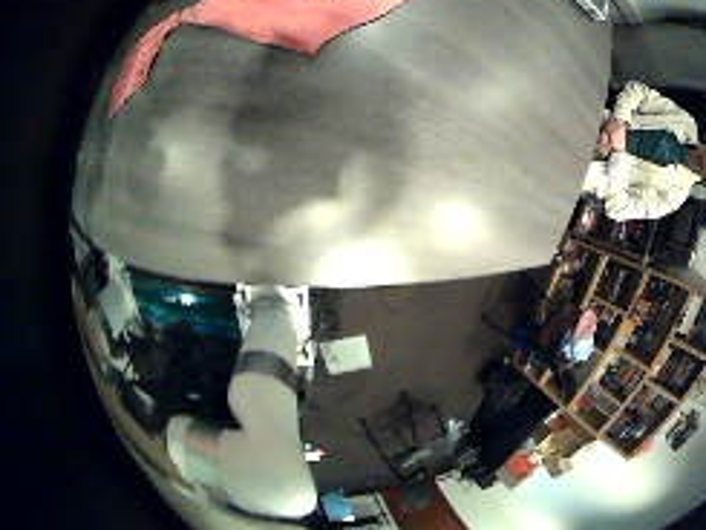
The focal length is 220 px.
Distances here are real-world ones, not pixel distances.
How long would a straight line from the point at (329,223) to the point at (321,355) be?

~127.0 cm.

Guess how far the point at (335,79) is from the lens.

~21.6 cm.

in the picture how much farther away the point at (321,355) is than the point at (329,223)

~110.0 cm.

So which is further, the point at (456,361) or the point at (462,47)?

The point at (456,361).

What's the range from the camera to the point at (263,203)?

~27.3 cm.

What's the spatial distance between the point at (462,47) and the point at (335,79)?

~18.4 cm.

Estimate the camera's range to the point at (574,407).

~100.1 cm.

